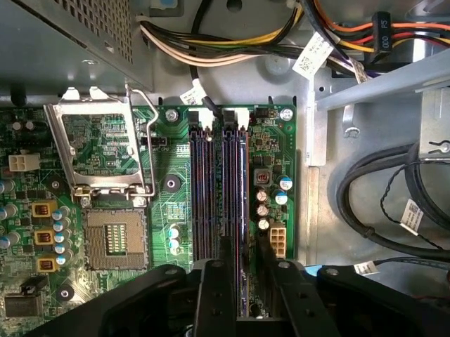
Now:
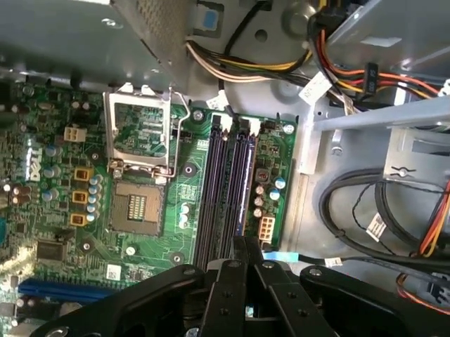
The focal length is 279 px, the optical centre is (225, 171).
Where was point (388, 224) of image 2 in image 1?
[428, 212]
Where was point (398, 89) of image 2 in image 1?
[416, 41]
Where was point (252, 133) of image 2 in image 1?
[241, 127]
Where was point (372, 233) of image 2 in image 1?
[407, 226]
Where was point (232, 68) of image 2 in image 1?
[204, 49]
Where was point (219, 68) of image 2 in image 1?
[187, 52]
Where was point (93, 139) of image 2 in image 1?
[50, 164]
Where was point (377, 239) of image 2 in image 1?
[416, 233]
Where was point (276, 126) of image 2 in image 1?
[270, 112]
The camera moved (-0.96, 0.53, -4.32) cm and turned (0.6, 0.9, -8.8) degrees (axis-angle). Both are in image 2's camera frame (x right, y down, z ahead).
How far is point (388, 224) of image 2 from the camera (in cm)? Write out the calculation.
Same point in image 1: (428, 212)
Lens distortion: small
Without the rotation = (428, 212) rotated by (-0.6, -0.9, 8.8) degrees = (413, 245)
Disparity in x = 413 − 388 = 25 px
Pixels from centre = 413 − 225 = 188 px
Depth = (focal length × move right − pixels from centre × move ahead) / disparity = (279 × (-0.96) − 188 × (-4.32)) / 25 = (-267.84 − (-812.16)) / 25 = 544.32 / 25 = 21.8 cm
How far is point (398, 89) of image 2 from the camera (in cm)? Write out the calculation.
Same point in image 1: (416, 41)
Lens distortion: small
Without the rotation = (416, 41) rotated by (-0.6, -0.9, 8.8) degrees = (426, 76)
Disparity in x = 426 − 398 = 28 px
Pixels from centre = 426 − 225 = 201 px
Depth = (focal length × move right − pixels from centre × move ahead) / disparity = (279 × (-0.96) − 201 × (-4.32)) / 28 = (-267.84 − (-868.32)) / 28 = 600.48 / 28 = 21.4 cm
